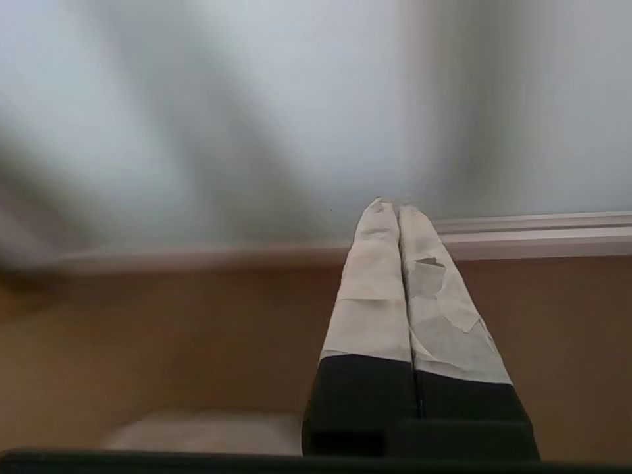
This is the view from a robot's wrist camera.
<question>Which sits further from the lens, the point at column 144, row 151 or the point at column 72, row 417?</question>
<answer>The point at column 72, row 417</answer>
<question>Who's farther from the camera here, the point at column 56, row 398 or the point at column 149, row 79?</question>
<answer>The point at column 56, row 398</answer>
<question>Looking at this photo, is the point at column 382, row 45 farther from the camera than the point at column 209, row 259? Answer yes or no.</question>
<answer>No</answer>
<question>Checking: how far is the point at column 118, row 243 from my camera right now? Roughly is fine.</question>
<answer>42 inches</answer>
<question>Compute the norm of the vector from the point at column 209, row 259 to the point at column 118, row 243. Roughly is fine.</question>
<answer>9 inches</answer>
